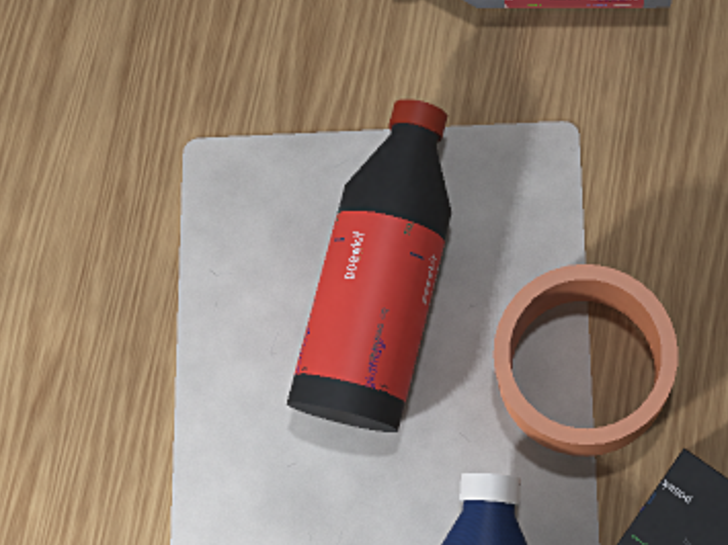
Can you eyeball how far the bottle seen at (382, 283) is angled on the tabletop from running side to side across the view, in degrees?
76
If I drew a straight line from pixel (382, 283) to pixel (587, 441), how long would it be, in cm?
12.9
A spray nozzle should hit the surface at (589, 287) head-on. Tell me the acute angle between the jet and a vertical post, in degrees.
89
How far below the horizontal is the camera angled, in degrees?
74
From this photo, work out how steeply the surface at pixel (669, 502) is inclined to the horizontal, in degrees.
0
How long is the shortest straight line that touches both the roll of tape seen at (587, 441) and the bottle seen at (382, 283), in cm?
3.9
